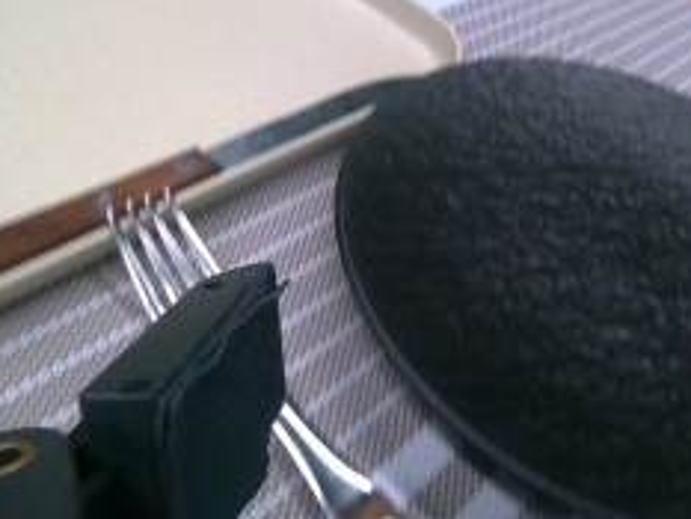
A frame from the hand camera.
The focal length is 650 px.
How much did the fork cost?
Can't tell from the photo.

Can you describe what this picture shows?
A close view of a table with a striped woven covering, holding a round black textured plate, a fork, and a cream tray with a wooden-handled knife on it, with a dark gripper part in front.

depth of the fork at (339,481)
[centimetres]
16.6

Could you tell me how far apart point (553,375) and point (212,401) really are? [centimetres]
13.2

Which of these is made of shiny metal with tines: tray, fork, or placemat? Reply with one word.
Fork

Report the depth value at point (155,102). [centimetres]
25.2

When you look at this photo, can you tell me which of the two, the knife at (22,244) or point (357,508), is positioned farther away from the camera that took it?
knife at (22,244)

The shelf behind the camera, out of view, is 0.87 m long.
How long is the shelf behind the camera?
The shelf is 0.87 m long.

